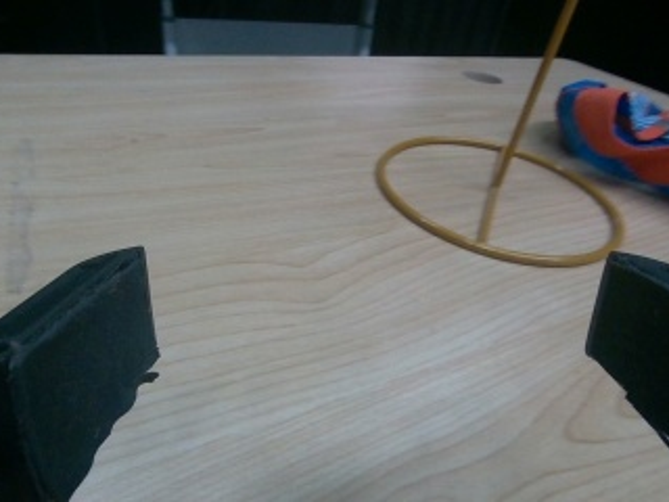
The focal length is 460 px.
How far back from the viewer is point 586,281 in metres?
0.240

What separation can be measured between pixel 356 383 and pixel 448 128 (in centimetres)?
29.3

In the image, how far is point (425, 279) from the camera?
223mm

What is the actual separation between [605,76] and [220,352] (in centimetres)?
71.0

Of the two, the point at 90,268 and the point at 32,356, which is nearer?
the point at 32,356

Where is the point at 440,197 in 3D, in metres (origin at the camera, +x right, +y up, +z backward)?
(0.067, 0.034, -0.292)

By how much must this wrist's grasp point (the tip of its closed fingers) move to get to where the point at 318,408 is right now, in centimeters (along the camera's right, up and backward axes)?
(-1.3, -4.7, -4.3)

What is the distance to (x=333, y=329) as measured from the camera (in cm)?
18.8

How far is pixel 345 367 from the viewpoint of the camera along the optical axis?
17.3cm

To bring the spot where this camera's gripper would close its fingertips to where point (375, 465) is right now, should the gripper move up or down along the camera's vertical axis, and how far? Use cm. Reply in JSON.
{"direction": "down", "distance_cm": 6.0}

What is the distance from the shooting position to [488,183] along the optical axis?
320mm

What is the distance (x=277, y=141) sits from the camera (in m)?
0.332

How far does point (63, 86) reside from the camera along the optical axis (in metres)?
0.367

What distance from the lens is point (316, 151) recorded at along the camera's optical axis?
1.066 feet

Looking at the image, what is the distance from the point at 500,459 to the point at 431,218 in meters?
0.148

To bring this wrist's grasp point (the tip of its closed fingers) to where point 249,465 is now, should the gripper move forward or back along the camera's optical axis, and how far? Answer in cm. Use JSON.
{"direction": "forward", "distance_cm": 2.4}

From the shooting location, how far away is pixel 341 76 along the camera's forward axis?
48.6 cm

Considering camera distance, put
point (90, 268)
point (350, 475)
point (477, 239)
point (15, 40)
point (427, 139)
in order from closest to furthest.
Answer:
1. point (90, 268)
2. point (350, 475)
3. point (477, 239)
4. point (427, 139)
5. point (15, 40)

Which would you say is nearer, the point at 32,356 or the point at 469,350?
the point at 32,356

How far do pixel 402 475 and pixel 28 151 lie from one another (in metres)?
0.281

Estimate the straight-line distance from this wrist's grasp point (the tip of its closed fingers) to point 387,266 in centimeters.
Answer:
11.5

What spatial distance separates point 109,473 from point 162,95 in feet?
1.065

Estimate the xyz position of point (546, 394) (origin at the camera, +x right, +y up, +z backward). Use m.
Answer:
(0.081, -0.055, -0.175)

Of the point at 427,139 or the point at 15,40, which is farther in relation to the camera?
the point at 15,40

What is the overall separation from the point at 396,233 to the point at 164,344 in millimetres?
136

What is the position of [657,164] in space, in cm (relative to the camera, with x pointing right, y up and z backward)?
(22.7, 6.1, -32.0)

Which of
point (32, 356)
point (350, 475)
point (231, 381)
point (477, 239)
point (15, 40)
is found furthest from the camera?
point (15, 40)
